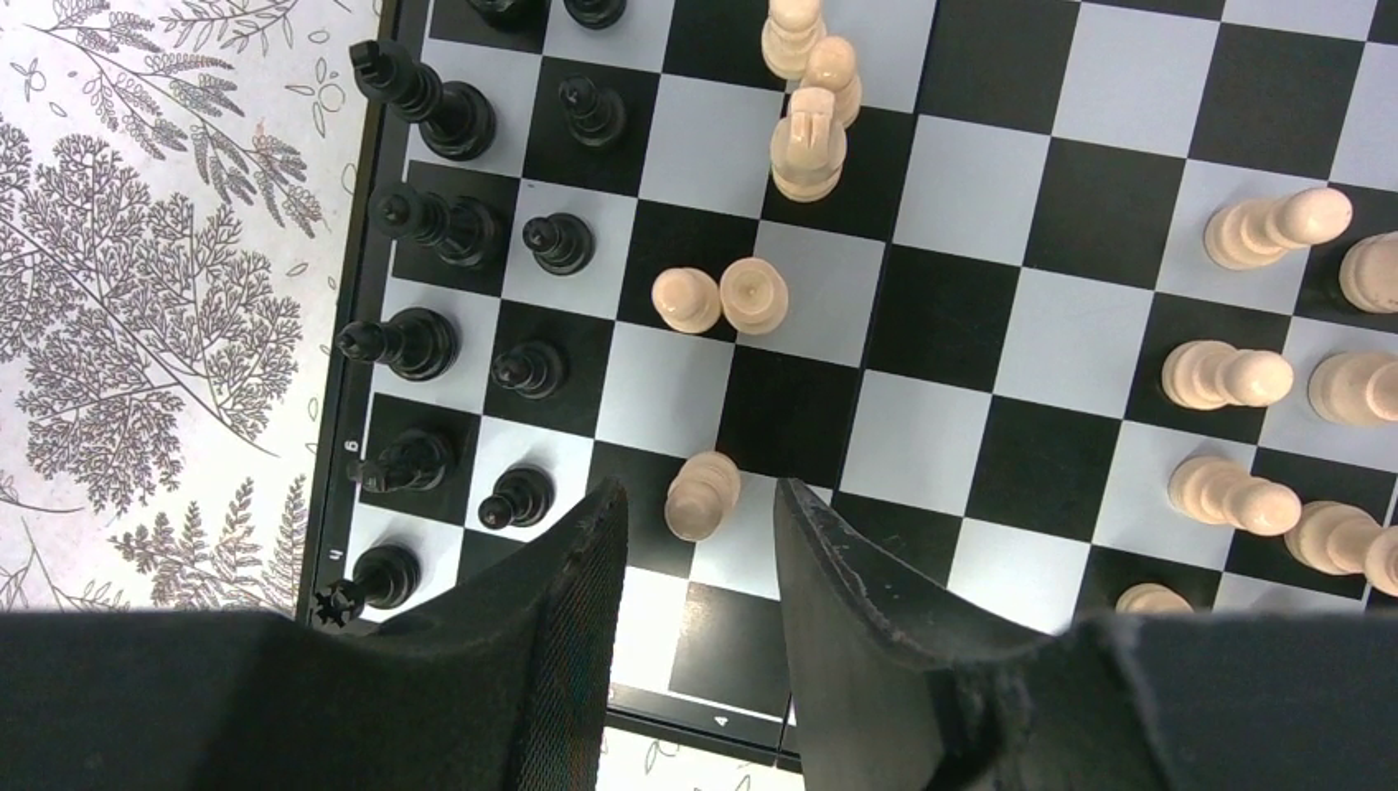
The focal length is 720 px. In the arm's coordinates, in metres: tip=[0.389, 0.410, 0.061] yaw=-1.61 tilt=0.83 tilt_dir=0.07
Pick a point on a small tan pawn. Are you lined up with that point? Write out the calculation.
Small tan pawn: pixel (1220, 495)
Going straight down, the gripper lands at: (703, 489)
Offset right in the image ≈ 0.113 m
Offset up in the image ≈ -0.003 m
Image right, in the arm's axes = (cos(yaw), sin(yaw)) = (cos(-1.61), sin(-1.61)) = (-0.039, -0.999)
Image up, in the arm's axes = (-sin(yaw), cos(yaw)) = (0.999, -0.039)
Move = offset right × image right + offset up × image up = 0.113 × (-0.039, -0.999) + (-0.003) × (0.999, -0.039) = (-0.007, -0.113) m
New position = tip + move = (0.389, 0.410) + (-0.007, -0.113) = (0.382, 0.297) m
Distance to move = √((-0.007)² + (-0.113)²) = 0.113 m
Lined up (within 0.02 m)? 0.113 ≥ 0.02, so no
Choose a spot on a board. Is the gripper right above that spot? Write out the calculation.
Board: pixel (1003, 276)
Going straight down, the gripper lands at: (703, 489)
Offset right in the image ≈ 0.069 m
Offset up in the image ≈ 0.049 m
Image right, in the arm's axes = (cos(yaw), sin(yaw)) = (cos(-1.61), sin(-1.61)) = (-0.039, -0.999)
Image up, in the arm's axes = (-sin(yaw), cos(yaw)) = (0.999, -0.039)
Move = offset right × image right + offset up × image up = 0.069 × (-0.039, -0.999) + 0.049 × (0.999, -0.039) = (0.046, -0.071) m
New position = tip + move = (0.389, 0.410) + (0.046, -0.071) = (0.435, 0.339) m
Distance to move = √(0.046² + (-0.071)²) = 0.085 m
Lined up (within 0.02 m)? 0.085 ≥ 0.02, so no
